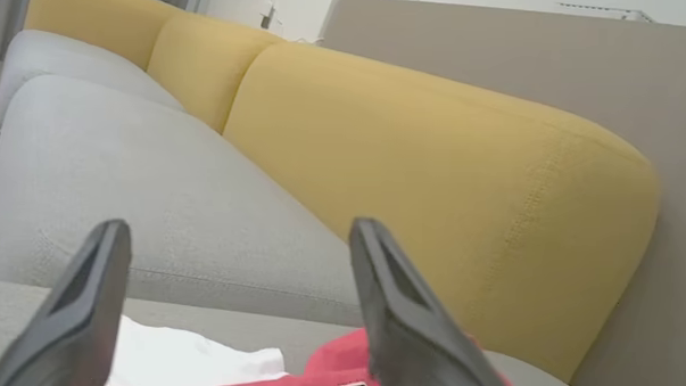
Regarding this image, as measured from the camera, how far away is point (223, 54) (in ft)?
5.888

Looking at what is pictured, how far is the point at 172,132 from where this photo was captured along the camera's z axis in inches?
45.79

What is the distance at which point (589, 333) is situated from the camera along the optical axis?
95.6 cm

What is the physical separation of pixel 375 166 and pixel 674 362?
1.777 ft

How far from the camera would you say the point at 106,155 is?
32.29 inches

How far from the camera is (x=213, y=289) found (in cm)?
64.7

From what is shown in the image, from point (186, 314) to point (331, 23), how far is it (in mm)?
1631

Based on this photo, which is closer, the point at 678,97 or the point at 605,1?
the point at 678,97

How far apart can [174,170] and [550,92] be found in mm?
764

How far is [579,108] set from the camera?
1133 millimetres

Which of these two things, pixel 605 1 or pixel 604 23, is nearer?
pixel 604 23

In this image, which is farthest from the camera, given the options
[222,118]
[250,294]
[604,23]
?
[222,118]

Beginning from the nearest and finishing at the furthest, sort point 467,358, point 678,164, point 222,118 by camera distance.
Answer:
point 467,358 → point 678,164 → point 222,118

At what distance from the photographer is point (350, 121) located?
3.816ft

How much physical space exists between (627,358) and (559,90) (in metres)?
0.510

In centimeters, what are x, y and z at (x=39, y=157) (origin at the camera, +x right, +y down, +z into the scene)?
(-44.4, -5.2, 75.4)

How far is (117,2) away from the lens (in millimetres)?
2476

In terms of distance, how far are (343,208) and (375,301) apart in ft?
3.298

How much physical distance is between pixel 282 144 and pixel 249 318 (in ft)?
2.923

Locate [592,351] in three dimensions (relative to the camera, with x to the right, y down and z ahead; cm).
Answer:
(40.4, 26.2, 100.2)

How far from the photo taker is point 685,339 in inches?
35.86

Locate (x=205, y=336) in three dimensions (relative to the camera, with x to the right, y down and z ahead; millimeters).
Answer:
(-108, 114, 428)
